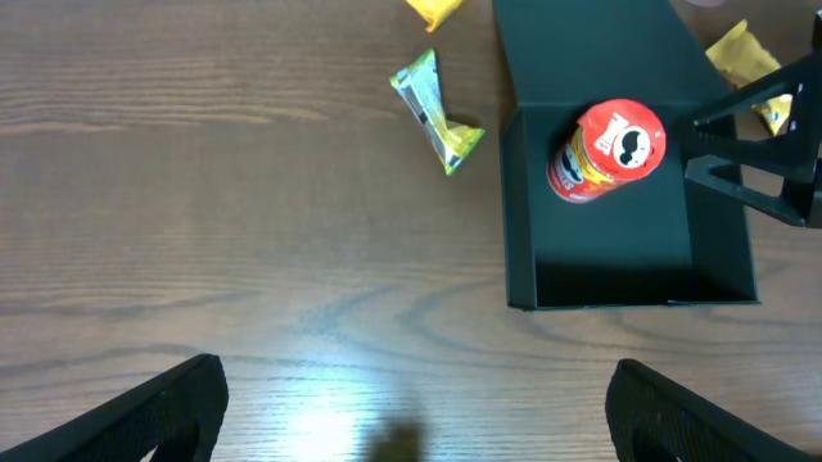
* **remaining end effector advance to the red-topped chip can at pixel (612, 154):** 26.7cm
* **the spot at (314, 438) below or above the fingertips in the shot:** below
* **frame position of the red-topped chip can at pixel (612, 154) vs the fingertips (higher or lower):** higher
